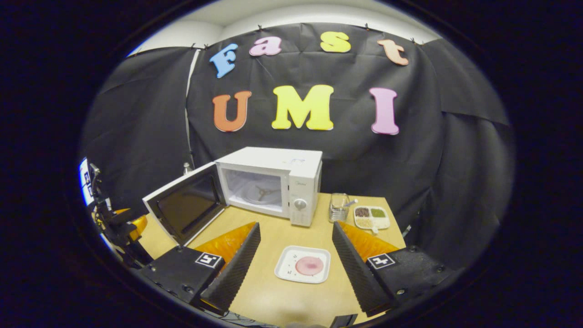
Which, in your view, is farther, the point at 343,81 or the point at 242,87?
the point at 242,87

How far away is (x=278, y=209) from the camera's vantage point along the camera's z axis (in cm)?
54.9

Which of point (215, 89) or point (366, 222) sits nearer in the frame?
point (366, 222)

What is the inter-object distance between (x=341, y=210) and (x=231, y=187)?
47.9 cm

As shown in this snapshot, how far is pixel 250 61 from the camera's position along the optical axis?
691 mm

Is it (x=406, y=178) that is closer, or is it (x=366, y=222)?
(x=366, y=222)

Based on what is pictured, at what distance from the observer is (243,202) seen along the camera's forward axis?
582 millimetres

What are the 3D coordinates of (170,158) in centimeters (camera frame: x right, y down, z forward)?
(-84.1, -7.2, 73.5)

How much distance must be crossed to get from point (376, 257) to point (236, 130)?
935 mm

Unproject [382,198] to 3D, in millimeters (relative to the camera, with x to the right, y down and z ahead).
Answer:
(500, 194, 681)

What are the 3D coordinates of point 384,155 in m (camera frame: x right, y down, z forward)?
(0.518, -0.079, 0.702)

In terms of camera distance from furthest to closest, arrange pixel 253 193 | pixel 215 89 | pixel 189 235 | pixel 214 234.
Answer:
pixel 215 89, pixel 253 193, pixel 214 234, pixel 189 235

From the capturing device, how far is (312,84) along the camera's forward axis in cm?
70.5

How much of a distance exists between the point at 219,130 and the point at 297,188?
71.1cm

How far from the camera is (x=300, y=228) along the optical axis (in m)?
0.496

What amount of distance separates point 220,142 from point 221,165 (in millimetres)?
398

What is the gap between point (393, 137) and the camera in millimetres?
651

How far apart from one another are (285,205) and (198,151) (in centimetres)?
74.4

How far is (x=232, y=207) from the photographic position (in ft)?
1.980

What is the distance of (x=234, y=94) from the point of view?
0.759 metres

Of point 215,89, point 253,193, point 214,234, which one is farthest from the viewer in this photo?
point 215,89

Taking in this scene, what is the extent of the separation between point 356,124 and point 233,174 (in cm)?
68.3

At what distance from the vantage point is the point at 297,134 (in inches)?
32.48
